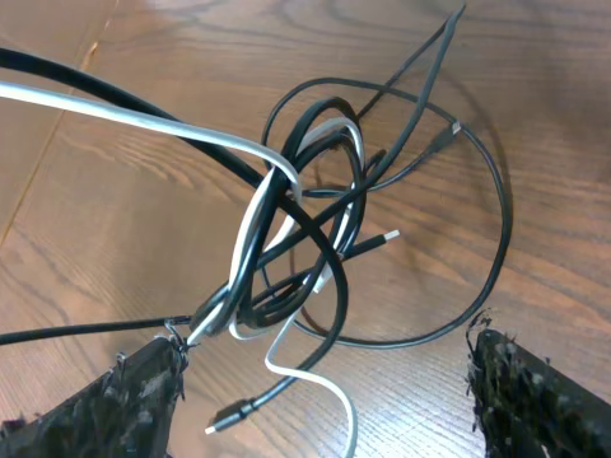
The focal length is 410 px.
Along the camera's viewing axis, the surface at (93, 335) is 54 centimeters out.
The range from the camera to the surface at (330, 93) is 42 centimeters.
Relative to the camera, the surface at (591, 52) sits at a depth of 28 centimeters.
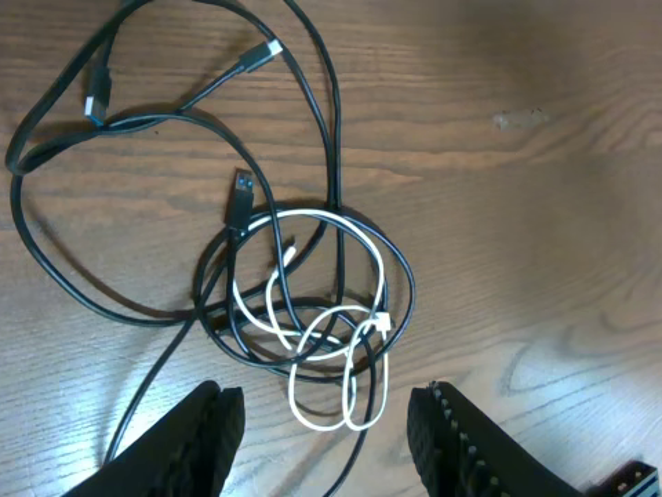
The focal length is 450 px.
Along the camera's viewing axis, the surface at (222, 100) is 30 centimeters out.
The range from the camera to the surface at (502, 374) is 44 centimeters.
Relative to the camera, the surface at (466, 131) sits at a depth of 41 centimeters.
